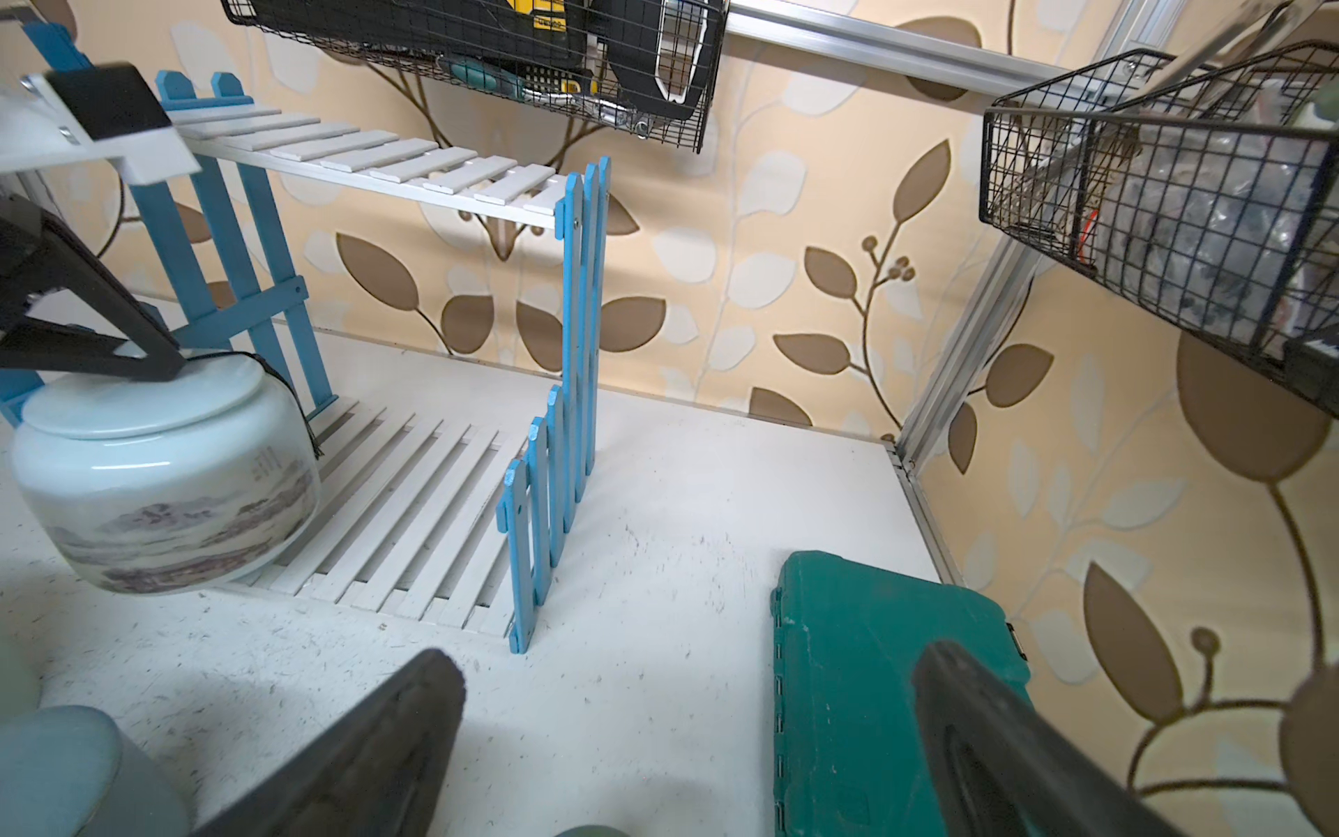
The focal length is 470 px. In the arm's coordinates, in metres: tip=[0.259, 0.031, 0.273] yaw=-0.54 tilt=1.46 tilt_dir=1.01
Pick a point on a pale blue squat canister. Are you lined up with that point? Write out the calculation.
Pale blue squat canister: pixel (166, 464)
Where the gripper would land, going straight down: below the image
Gap right in the image ≈ -0.268 m
Gap up in the image ≈ 0.144 m
Image right, in the arm's axes = (cos(yaw), sin(yaw)) = (cos(-0.54), sin(-0.54)) = (0.858, -0.514)
Image up, in the arm's axes = (-sin(yaw), cos(yaw)) = (0.514, 0.858)
Move = gap right · image right + gap up · image up = -0.268 · (0.858, -0.514) + 0.144 · (0.514, 0.858) = (-0.156, 0.261) m
New position = tip + move = (0.259, 0.031) + (-0.156, 0.261) = (0.103, 0.292) m
Length of the move = √((-0.156)² + 0.261²) = 0.304 m
Lined up (within 0.02 m)? 0.304 ≥ 0.02, so no
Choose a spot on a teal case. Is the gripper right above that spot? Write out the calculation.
Teal case: pixel (869, 653)
Where the gripper would land, going straight down: below the image
Gap right in the image ≈ 0.170 m
Gap up in the image ≈ 0.148 m
Image right, in the arm's axes = (cos(yaw), sin(yaw)) = (cos(-0.54), sin(-0.54)) = (0.858, -0.514)
Image up, in the arm's axes = (-sin(yaw), cos(yaw)) = (0.514, 0.858)
Move = gap right · image right + gap up · image up = 0.170 · (0.858, -0.514) + 0.148 · (0.514, 0.858) = (0.222, 0.040) m
New position = tip + move = (0.259, 0.031) + (0.222, 0.040) = (0.481, 0.071) m
Length of the move = √(0.222² + 0.040²) = 0.226 m
Lined up (within 0.02 m)? 0.226 ≥ 0.02, so no
